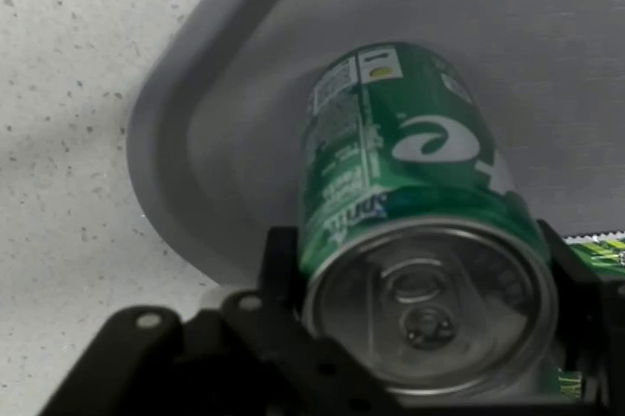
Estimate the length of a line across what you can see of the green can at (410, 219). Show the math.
True size ≈ 5.2 cm
Endpoints: (301, 227), (529, 212)
Size in the image = √((529 − 301)² + (227 − 212)²) = 228 px
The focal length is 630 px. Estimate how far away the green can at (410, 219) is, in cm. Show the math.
Distance from the camera = focal length × true size / size in the image = 630 × 5.2 / 228 = 14.4 cm
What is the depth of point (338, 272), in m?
0.139
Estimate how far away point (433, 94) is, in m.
0.172
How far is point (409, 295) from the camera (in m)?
0.143
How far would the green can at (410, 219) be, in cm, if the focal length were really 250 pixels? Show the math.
Distance from the camera = focal length × true size / size in the image = 250 × 5.2 / 228 = 5.7 cm
